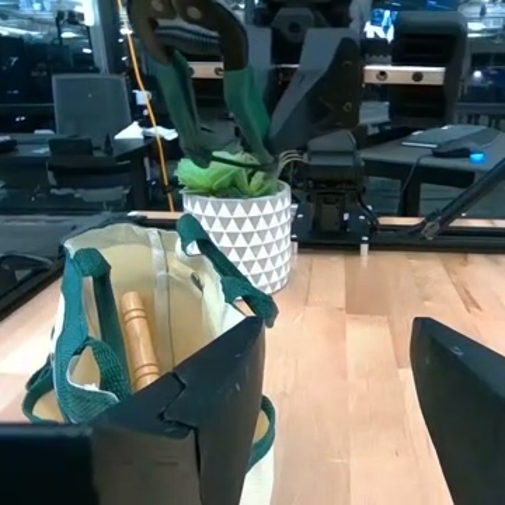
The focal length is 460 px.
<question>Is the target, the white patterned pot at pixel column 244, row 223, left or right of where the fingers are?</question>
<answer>The white patterned pot at pixel column 244, row 223? left.</answer>
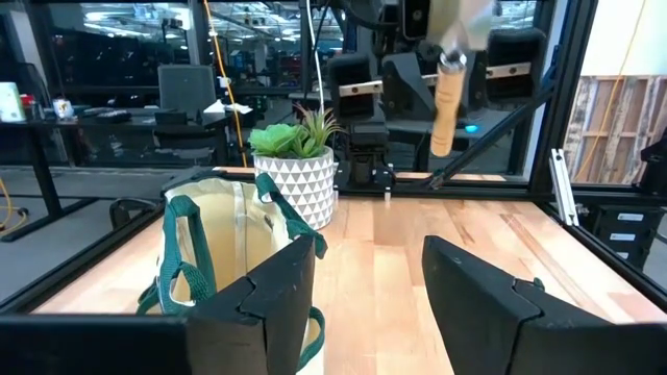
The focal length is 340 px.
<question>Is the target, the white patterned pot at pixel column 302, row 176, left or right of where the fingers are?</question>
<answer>The white patterned pot at pixel column 302, row 176? left.</answer>
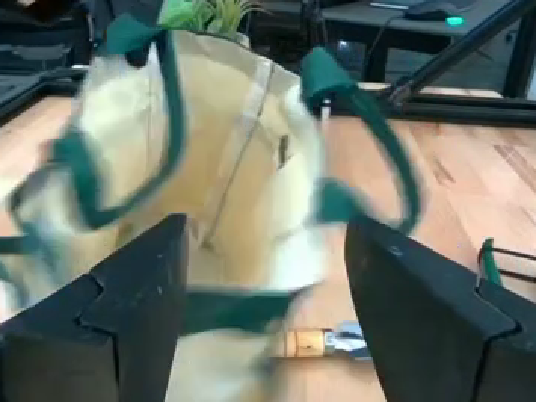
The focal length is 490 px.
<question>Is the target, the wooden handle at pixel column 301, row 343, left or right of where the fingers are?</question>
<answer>The wooden handle at pixel column 301, row 343? right.</answer>
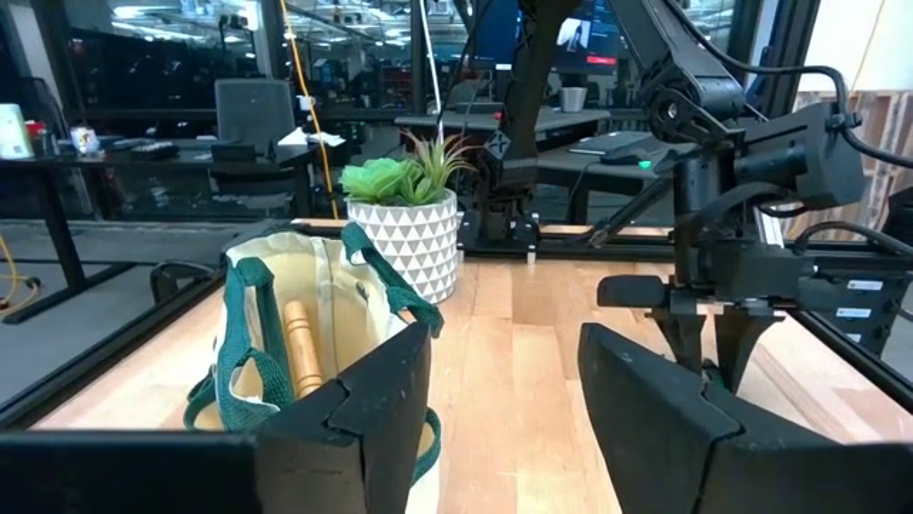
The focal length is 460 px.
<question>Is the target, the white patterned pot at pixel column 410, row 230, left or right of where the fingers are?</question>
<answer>The white patterned pot at pixel column 410, row 230? left.</answer>
